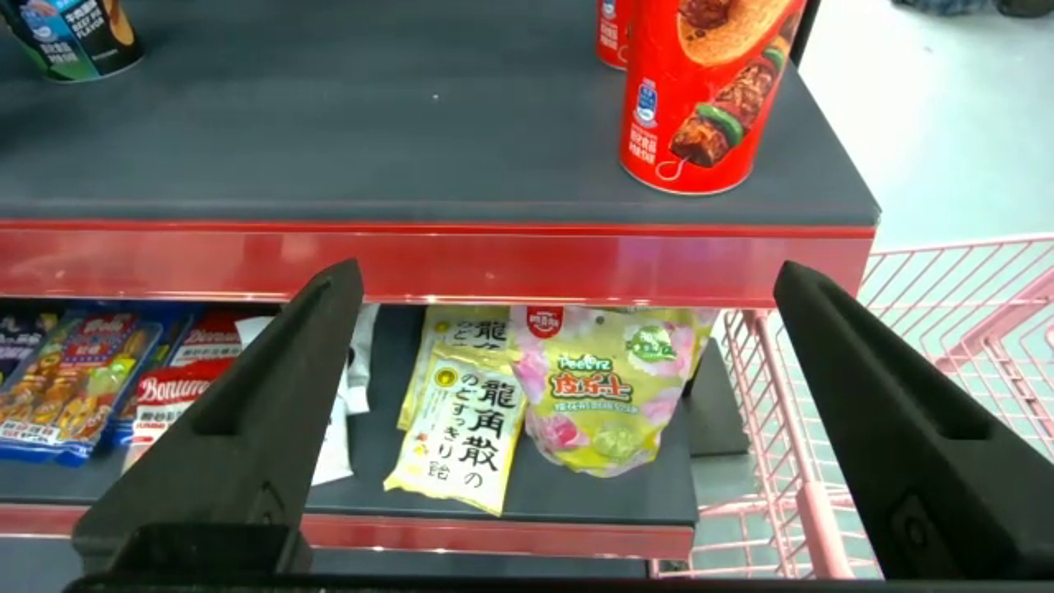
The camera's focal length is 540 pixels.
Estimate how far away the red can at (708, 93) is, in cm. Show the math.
Physical size ≈ 6.0 cm
Opposite edges: (625, 85), (773, 100)
Size in pixels = √((773 − 625)² + (100 − 85)²) = 149 px
Depth = focal length × physical size ÷ size in pixels = 540 × 6.0 ÷ 149 = 21.7 cm
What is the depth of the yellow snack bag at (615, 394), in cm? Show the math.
Physical size ≈ 14.8 cm
Opposite edges: (521, 384), (677, 401)
Size in pixels = √((677 − 521)² + (401 − 384)²) = 157 px
Depth = focal length × physical size ÷ size in pixels = 540 × 14.8 ÷ 157 = 50.9 cm
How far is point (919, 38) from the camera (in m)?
2.539
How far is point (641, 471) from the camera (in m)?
0.596
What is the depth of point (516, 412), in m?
0.622
